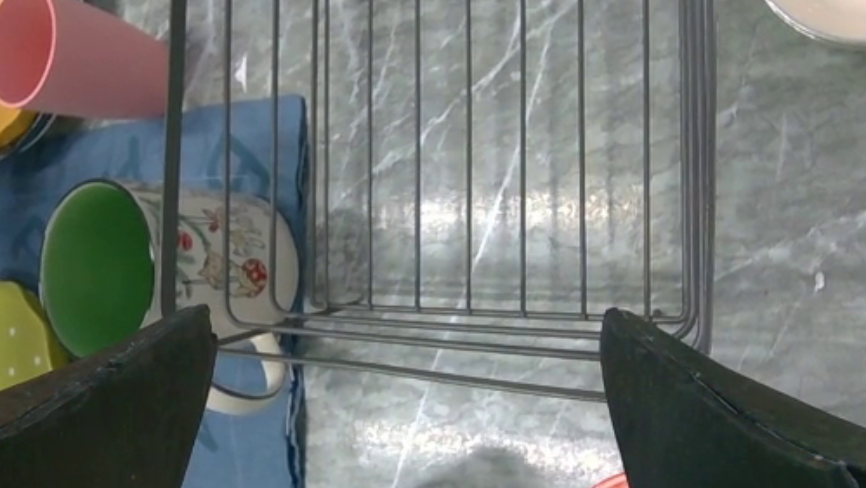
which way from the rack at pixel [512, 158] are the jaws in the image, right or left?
left
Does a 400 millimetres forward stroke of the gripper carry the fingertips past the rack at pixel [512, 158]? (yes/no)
yes
